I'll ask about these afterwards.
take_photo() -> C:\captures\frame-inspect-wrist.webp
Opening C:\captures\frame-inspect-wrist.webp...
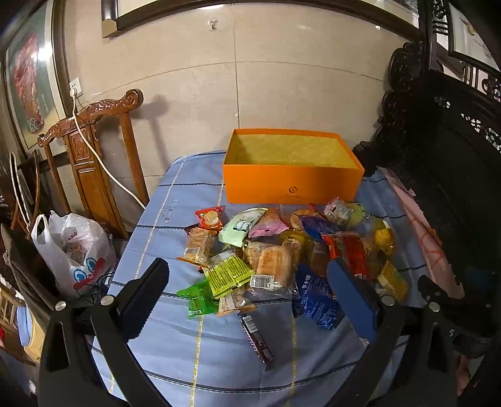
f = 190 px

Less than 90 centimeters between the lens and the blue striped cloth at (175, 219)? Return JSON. {"estimate": true}
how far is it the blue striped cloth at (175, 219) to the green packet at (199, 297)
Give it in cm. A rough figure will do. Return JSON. {"estimate_cm": 24}
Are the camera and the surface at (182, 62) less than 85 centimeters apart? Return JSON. {"estimate": true}
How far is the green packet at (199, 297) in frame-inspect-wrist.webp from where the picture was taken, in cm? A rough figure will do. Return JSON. {"estimate_cm": 29}
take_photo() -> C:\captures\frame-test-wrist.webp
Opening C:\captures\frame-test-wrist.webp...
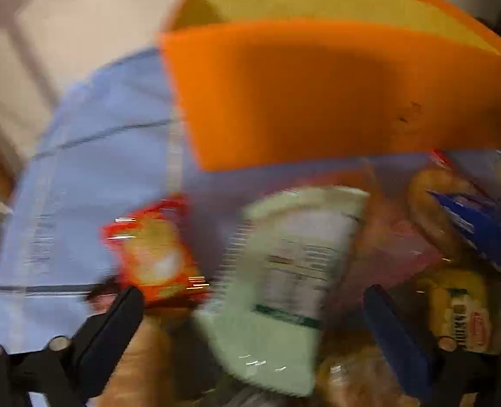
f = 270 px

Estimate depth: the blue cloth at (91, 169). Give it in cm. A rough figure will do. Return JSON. {"estimate_cm": 22}
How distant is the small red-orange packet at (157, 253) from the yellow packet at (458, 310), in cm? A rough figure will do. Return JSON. {"estimate_cm": 17}
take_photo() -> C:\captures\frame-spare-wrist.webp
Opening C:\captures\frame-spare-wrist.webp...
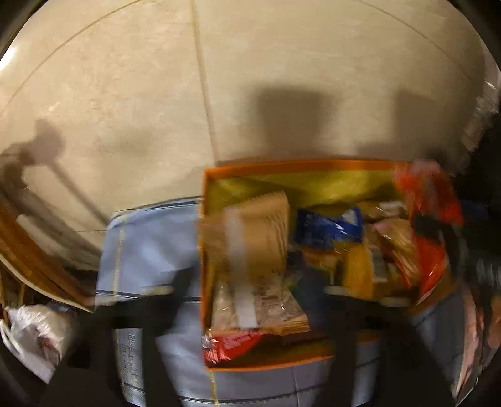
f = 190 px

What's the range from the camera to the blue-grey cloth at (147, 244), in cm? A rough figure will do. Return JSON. {"estimate_cm": 29}
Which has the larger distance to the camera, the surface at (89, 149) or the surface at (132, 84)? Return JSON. {"estimate": "surface at (89, 149)"}
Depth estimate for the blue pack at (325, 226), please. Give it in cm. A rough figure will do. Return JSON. {"estimate_cm": 25}
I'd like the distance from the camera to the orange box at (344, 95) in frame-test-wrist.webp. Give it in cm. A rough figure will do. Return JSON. {"estimate_cm": 16}
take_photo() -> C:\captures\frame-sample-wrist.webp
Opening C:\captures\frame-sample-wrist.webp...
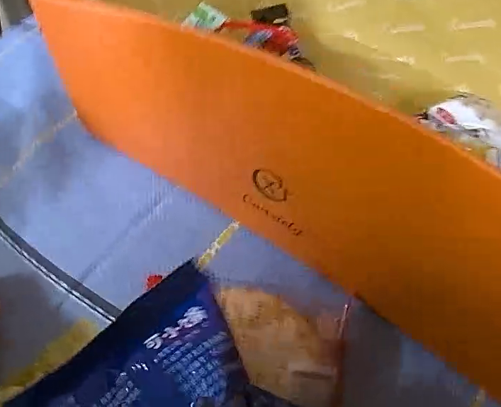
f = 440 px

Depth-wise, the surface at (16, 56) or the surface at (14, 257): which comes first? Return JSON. {"estimate": "surface at (14, 257)"}
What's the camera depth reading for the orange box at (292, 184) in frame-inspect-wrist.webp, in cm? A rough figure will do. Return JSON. {"estimate_cm": 43}
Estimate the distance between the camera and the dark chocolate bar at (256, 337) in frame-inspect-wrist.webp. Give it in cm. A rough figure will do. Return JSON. {"estimate_cm": 25}
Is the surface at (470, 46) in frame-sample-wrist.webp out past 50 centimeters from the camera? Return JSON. {"estimate": false}
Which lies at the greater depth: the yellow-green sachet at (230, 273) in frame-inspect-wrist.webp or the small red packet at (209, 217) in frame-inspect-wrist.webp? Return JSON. {"estimate": "small red packet"}
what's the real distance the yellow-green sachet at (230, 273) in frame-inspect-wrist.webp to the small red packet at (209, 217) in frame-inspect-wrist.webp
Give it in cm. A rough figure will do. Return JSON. {"estimate_cm": 16}
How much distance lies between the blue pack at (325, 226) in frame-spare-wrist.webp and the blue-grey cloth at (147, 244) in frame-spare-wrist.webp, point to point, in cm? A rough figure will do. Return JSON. {"estimate_cm": 28}
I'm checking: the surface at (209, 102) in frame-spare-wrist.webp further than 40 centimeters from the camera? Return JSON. {"estimate": false}
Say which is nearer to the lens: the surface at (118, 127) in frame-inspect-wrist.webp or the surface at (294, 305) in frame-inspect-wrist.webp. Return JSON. {"estimate": "surface at (294, 305) in frame-inspect-wrist.webp"}
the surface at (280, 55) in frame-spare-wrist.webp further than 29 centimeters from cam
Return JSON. {"estimate": false}
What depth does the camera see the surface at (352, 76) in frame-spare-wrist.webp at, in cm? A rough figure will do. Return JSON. {"estimate_cm": 16}
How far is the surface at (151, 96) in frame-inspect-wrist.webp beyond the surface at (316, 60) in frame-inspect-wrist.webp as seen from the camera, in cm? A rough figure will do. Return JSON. {"estimate_cm": 10}
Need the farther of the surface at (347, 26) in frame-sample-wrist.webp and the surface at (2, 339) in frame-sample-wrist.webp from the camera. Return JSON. {"estimate": "surface at (347, 26) in frame-sample-wrist.webp"}
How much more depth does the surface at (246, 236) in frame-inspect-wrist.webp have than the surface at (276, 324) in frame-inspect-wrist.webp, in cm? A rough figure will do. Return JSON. {"estimate_cm": 9}
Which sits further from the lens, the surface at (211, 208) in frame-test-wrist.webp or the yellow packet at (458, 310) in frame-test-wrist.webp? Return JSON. {"estimate": "surface at (211, 208) in frame-test-wrist.webp"}
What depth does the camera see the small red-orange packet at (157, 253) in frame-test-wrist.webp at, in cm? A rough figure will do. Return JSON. {"estimate_cm": 14}
